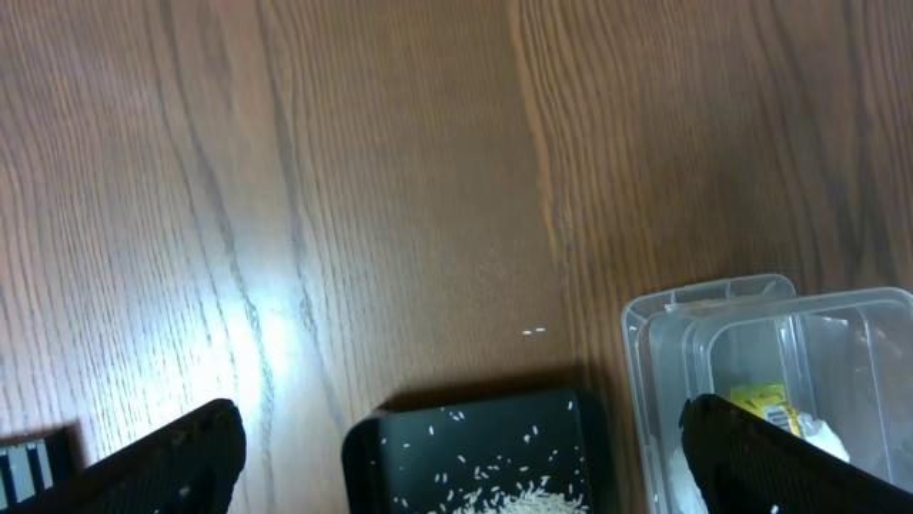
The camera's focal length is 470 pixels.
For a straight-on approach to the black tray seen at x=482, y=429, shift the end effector 1 inch right and 8 inches down.
